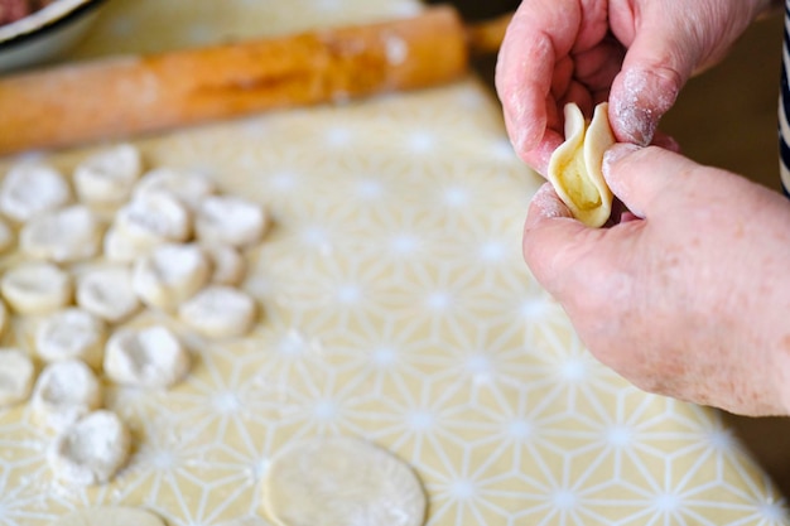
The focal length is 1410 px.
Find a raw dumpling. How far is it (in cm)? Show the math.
Position in the image: (583, 165)
Endpoints: (574, 104), (584, 223)
Apparent span = √((584 − 574)² + (223 − 104)²) = 119 px
Physical span ≈ 5.5 cm
Depth = focal length × physical span / apparent span = 1410 × 5.5 / 119 = 65.2 cm
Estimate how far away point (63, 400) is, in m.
0.72
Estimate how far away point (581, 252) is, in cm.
58.2
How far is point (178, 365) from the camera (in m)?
0.74
